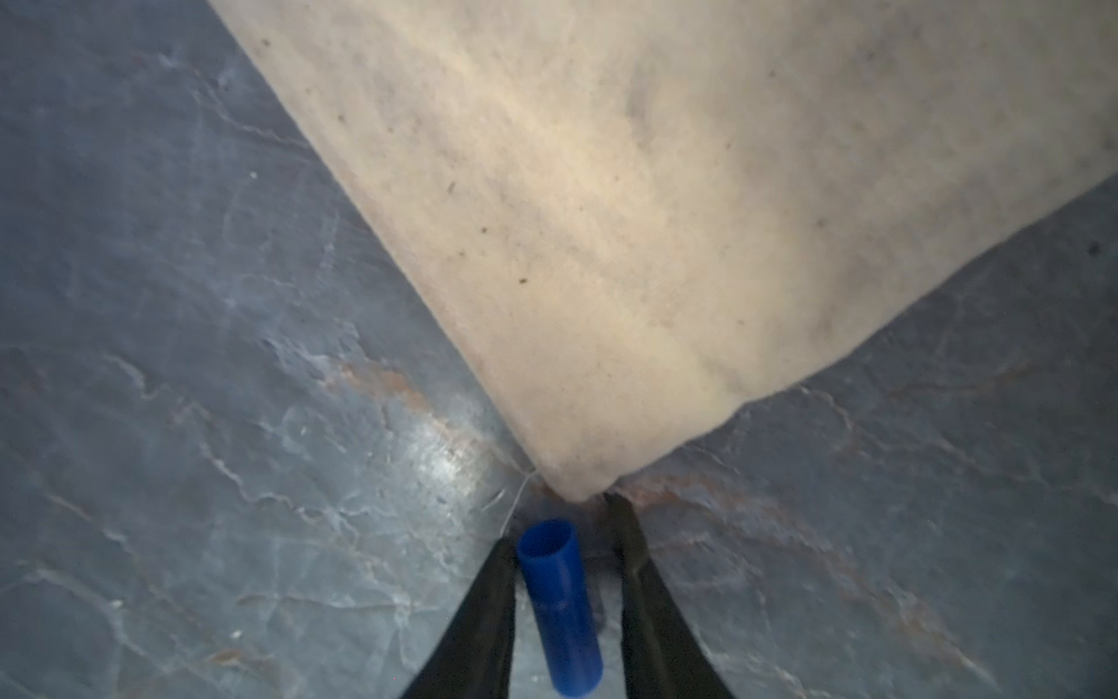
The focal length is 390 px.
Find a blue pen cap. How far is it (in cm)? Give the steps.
Position in the image: (559, 610)
Edges: (535, 615), (589, 603)
Apparent size = sqrt((589 - 535)**2 + (615 - 603)**2) = 55 px
True size ~ 1.3 cm
Distance from the camera = focal length * true size / apparent size = 390 * 1.3 / 55 = 9.2 cm
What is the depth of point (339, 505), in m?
0.098
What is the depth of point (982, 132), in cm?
6.9
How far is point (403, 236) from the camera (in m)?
0.081
